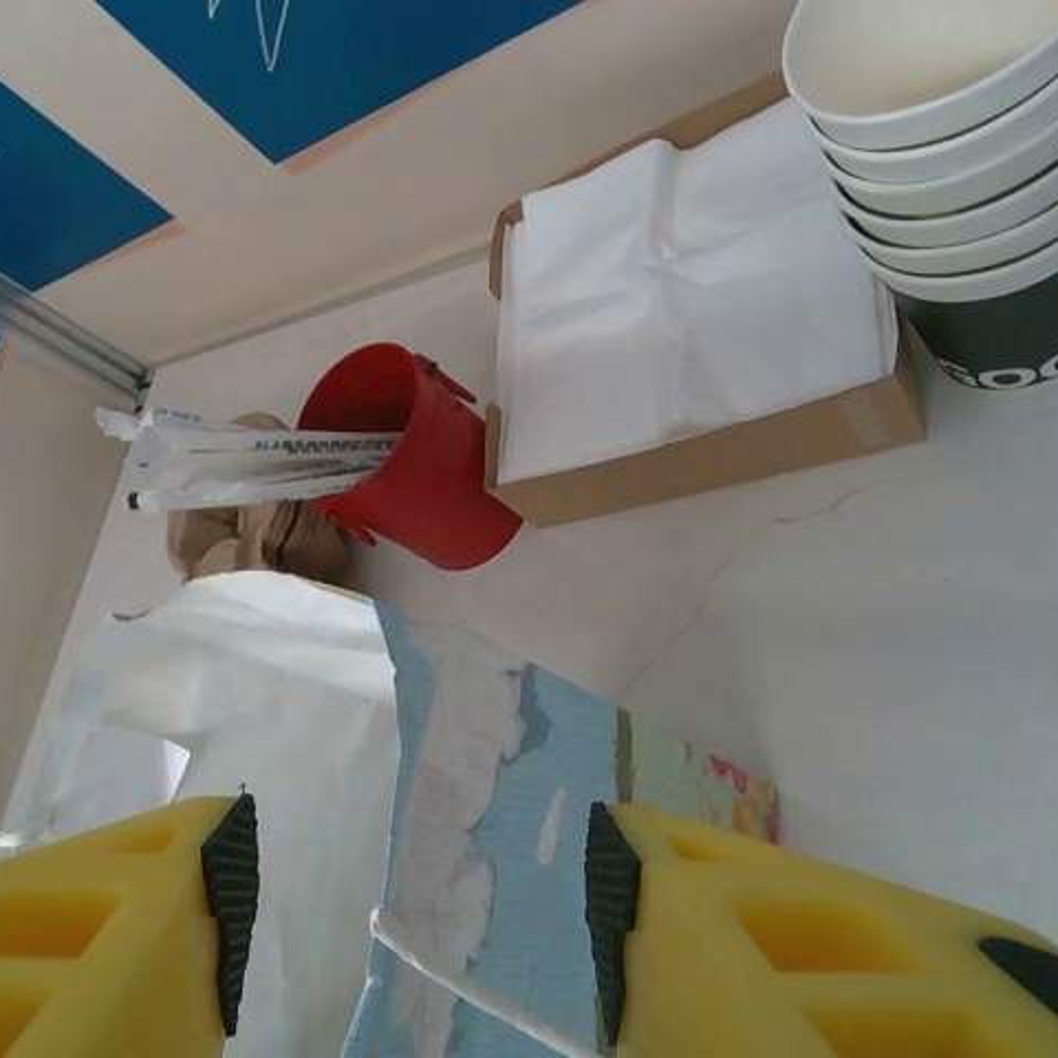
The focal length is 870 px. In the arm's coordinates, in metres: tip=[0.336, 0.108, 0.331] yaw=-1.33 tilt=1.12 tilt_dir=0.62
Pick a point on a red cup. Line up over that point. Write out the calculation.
Red cup: pixel (419, 457)
Where the gripper would land: (953, 973)
Gap right in the picture ≈ -0.169 m
Gap up in the picture ≈ 0.242 m
Picture right, in the arm's axes = (cos(yaw), sin(yaw)) = (cos(-1.33), sin(-1.33)) = (0.238, -0.971)
Picture up, in the arm's axes = (-sin(yaw), cos(yaw)) = (0.971, 0.238)
Move = gap right × picture right + gap up × picture up = -0.169 × (0.238, -0.971) + 0.242 × (0.971, 0.238) = (0.195, 0.222) m
New position = tip + move = (0.336, 0.108) + (0.195, 0.222) = (0.531, 0.330) m
Length of the move = √(0.195² + 0.222²) = 0.295 m
Lined up to begin with (within 0.02 m)? 0.295 ≥ 0.02, so no
